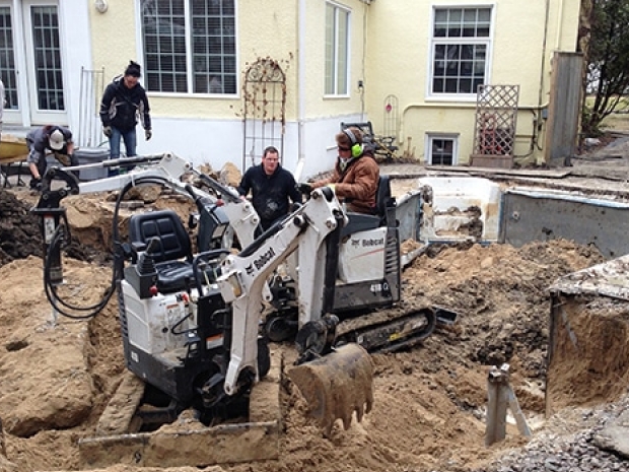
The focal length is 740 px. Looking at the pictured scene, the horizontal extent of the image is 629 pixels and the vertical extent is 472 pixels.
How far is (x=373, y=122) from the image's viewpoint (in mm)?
16535

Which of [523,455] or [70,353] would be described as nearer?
[523,455]

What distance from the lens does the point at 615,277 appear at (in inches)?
257

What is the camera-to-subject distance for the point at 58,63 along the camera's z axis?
13677 mm

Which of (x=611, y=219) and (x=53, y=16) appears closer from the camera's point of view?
(x=611, y=219)

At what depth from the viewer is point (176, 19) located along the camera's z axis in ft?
42.4

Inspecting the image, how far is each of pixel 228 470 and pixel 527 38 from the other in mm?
12990

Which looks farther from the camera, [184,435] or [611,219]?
[611,219]

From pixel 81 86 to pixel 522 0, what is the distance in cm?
881

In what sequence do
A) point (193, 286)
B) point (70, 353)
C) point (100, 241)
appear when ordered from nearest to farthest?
point (193, 286), point (70, 353), point (100, 241)

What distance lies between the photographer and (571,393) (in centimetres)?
587

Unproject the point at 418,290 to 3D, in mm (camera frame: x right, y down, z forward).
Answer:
(1186, 625, 8353)

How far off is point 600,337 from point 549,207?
5.32 m

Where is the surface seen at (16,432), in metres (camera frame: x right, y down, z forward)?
(-2.09, 1.38, 5.22)

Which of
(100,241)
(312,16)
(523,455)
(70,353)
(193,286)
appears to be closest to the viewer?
(523,455)

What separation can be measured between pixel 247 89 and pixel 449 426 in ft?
28.0

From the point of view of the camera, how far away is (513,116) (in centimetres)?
1511

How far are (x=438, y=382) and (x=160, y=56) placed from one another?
29.4ft

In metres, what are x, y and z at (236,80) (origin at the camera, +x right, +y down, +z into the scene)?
(-1.34, -2.68, 12.89)

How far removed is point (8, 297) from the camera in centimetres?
720

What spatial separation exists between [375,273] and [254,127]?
683 centimetres

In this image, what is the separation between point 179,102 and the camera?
43.1 feet

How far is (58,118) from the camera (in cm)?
1384
